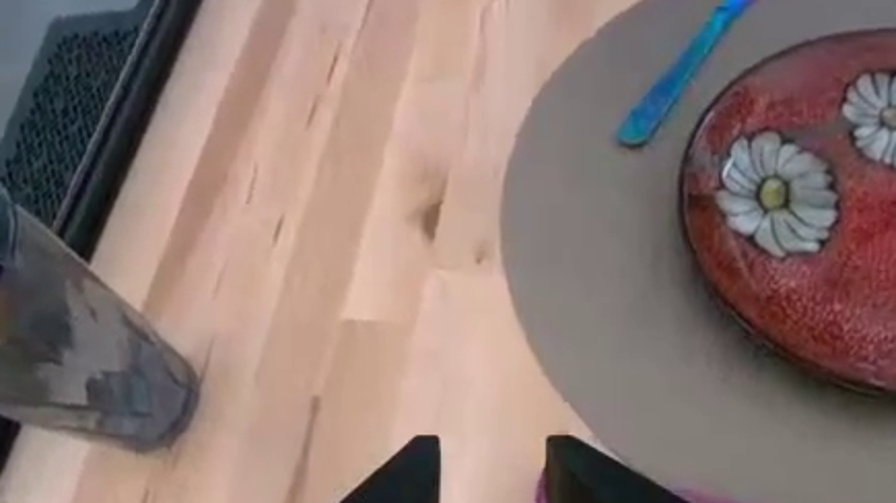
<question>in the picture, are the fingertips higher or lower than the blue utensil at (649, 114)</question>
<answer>lower</answer>
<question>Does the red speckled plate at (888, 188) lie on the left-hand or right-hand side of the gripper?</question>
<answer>right</answer>
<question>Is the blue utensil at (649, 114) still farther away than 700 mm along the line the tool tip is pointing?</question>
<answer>nope</answer>
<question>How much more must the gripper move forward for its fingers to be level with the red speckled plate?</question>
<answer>248 mm</answer>
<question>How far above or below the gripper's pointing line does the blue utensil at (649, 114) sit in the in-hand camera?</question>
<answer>up by 53 mm</answer>
